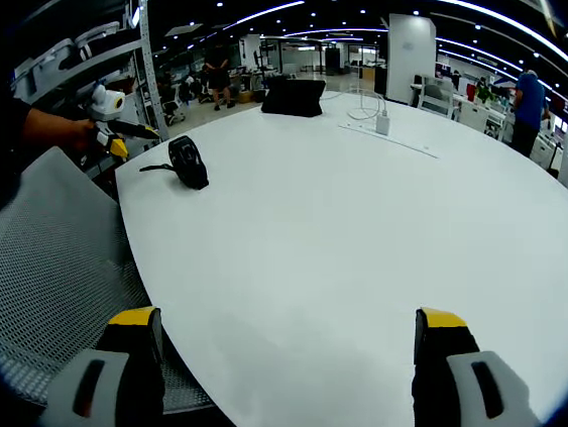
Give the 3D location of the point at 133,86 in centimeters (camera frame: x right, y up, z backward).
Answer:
(-94.1, 79.6, -91.7)

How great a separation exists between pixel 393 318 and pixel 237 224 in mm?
222

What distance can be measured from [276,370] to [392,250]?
181mm

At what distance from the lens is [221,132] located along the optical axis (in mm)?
611

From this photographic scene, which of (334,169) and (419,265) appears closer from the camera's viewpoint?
(419,265)

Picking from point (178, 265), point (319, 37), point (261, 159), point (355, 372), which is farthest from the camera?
point (319, 37)

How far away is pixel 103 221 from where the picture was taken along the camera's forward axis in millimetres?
288

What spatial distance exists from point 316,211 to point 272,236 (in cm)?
7.3

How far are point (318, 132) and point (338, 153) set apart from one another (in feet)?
0.460

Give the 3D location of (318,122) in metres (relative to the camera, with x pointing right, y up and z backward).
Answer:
(0.105, 0.276, -0.607)

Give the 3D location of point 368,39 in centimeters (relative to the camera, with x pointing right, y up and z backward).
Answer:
(244.7, 496.0, -427.1)

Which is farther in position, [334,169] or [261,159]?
[261,159]

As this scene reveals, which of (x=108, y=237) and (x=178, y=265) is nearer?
(x=178, y=265)

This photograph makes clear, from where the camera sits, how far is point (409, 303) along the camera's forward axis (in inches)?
6.92

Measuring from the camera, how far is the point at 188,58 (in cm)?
446.5

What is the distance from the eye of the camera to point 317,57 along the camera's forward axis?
493.6cm

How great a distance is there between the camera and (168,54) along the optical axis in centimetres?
414.7

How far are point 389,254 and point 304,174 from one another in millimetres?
208

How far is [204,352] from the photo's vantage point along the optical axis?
155mm

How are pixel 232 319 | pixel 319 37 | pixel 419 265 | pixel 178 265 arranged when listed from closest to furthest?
pixel 232 319, pixel 419 265, pixel 178 265, pixel 319 37

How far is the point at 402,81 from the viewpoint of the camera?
4.167 meters

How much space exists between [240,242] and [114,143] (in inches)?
12.38

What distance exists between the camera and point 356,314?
177 mm
